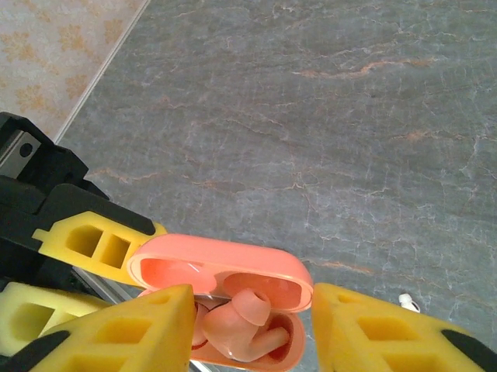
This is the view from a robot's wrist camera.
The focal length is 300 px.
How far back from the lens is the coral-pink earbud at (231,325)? 9.5 cm, roughly.
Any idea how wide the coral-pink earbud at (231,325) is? Best guess: 2.0 cm.
